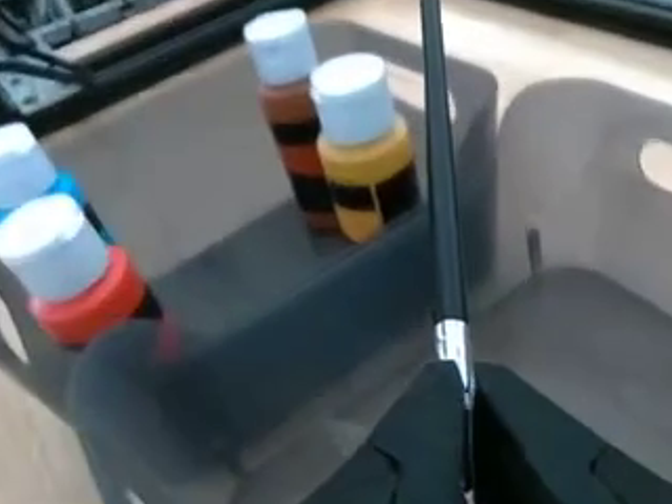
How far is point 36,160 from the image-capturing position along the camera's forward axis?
0.268 metres

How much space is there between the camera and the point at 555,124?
0.248 meters

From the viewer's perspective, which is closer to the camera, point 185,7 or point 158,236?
point 158,236

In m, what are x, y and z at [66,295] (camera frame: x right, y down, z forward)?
(-0.082, 0.013, 0.216)

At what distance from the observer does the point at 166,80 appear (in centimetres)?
54.7

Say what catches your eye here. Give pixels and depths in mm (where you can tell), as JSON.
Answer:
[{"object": "thin dark-handled brush", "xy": [437, 185]}, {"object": "twin grey bin", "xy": [171, 246], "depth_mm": 351}]

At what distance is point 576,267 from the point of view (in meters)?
0.282

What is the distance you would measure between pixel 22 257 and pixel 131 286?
1.32 inches

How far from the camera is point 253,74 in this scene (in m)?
0.338

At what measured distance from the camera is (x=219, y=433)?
24.4 cm

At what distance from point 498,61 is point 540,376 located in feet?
0.833

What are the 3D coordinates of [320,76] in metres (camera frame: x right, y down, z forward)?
(-0.005, -0.062, 0.241)

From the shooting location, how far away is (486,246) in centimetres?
27.4

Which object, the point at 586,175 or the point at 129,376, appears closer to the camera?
the point at 129,376

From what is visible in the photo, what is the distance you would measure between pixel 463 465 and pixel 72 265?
6.68 inches

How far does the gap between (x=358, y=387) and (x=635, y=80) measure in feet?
0.821

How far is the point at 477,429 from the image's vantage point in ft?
0.282
